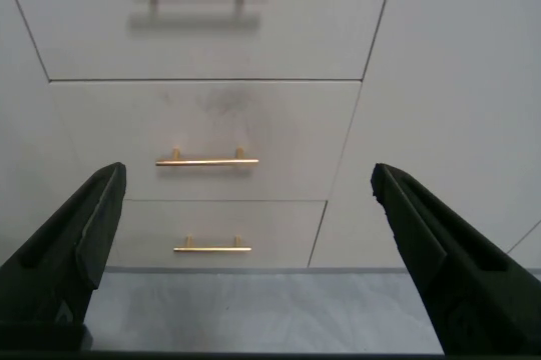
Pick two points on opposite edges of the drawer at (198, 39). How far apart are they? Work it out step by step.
True size ≈ 37.5 cm
Edge pixels: (34, 39), (372, 39)
Size in the image = 372 − 34 = 338 px
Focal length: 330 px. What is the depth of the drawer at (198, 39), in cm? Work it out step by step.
Distance = focal length × true size ÷ size in the image = 330 × 37.5 ÷ 338 = 36.6 cm
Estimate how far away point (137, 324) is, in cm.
71.6
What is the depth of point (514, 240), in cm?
66.4
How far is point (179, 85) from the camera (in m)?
0.404
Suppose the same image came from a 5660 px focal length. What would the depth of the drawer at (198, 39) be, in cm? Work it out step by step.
Distance = focal length × true size ÷ size in the image = 5660 × 37.5 ÷ 338 = 628.0 cm
